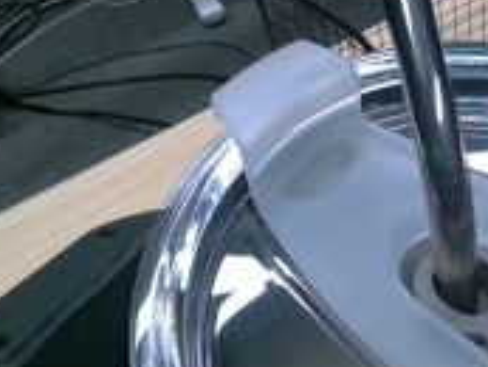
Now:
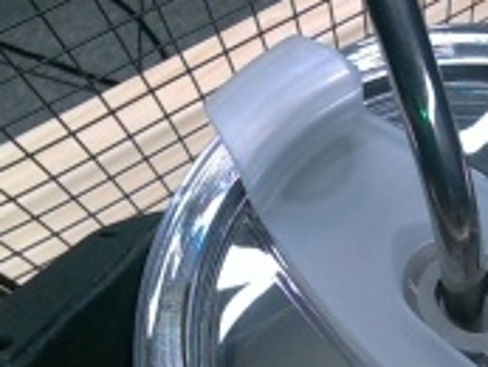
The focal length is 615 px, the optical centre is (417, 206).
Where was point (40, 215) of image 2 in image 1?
hidden
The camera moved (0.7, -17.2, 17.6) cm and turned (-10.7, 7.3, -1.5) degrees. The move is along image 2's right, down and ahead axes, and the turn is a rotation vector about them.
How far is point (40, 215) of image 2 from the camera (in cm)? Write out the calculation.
Match in image 1: hidden, so can't triangulate
Depth by eye ≈ 27.4 cm
